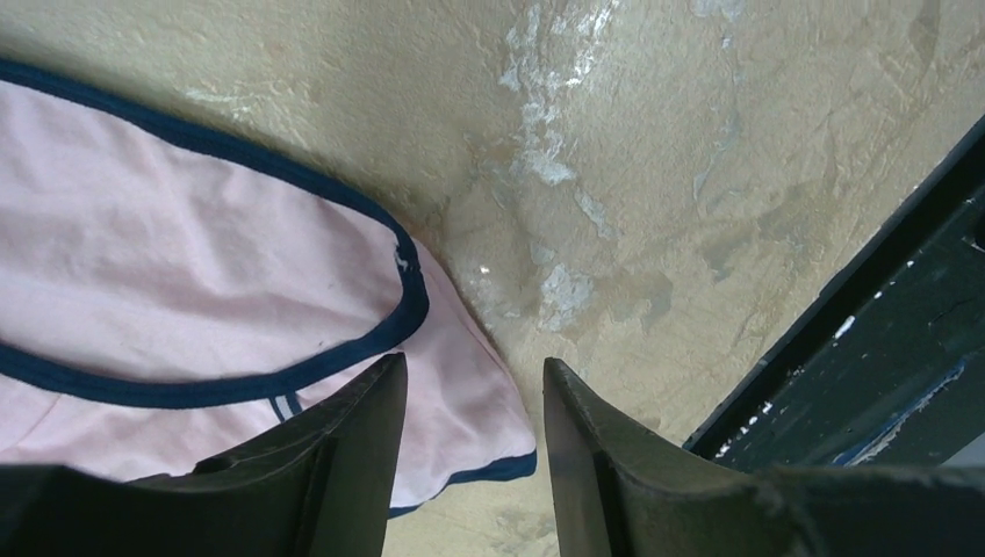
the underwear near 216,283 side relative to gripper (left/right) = Left
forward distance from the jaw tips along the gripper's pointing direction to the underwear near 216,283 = 0.012 m
